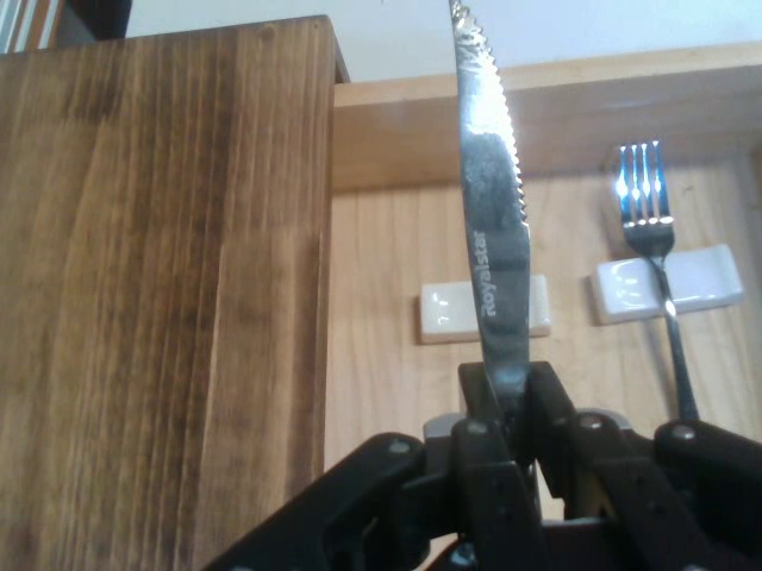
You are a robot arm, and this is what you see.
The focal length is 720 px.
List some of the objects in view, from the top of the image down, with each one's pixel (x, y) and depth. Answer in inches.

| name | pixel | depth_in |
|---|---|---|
| silver fork | [641, 187] | 16.2 |
| light wooden drawer | [398, 219] | 17.9 |

